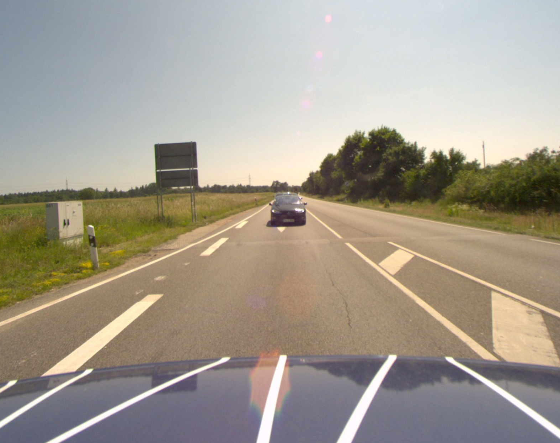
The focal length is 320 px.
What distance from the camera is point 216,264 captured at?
7.92 m

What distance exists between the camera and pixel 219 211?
27.4m

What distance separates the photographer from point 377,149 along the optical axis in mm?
45792

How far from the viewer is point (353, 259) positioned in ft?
25.5

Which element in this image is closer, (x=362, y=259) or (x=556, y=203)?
(x=362, y=259)

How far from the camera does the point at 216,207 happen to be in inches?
1087

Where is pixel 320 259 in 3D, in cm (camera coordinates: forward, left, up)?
(807, -102, -91)

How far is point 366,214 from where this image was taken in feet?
70.7

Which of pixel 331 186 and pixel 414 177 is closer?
pixel 414 177

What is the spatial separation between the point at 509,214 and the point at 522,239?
7.76 metres

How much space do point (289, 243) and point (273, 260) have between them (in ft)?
8.40

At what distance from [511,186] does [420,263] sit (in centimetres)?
1342

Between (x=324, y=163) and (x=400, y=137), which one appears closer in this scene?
(x=400, y=137)

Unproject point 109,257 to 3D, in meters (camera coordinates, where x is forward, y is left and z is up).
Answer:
(9.18, 4.72, -0.98)

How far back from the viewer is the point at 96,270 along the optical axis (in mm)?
7348

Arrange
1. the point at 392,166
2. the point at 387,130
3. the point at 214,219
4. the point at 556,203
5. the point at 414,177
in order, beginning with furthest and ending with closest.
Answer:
the point at 387,130, the point at 392,166, the point at 414,177, the point at 214,219, the point at 556,203

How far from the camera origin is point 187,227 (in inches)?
616

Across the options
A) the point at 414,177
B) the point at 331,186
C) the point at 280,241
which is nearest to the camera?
the point at 280,241

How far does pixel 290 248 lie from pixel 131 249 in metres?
5.03

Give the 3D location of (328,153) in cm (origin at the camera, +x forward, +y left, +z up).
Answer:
(7257, -1121, 1545)

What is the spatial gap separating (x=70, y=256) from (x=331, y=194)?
211ft

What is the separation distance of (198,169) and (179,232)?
4345 mm

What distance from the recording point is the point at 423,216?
18.8 metres
